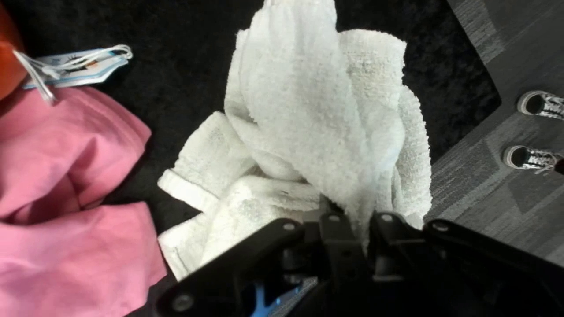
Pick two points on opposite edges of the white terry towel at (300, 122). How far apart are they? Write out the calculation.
Physical span: about 15.5 cm
Opposite edges: (184, 148), (416, 97)
Span in pixels = sqrt((416 - 184)^2 + (148 - 97)^2) = 238 px
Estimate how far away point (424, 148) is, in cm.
18.1
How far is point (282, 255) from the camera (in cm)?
11.4
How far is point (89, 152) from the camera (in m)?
0.181
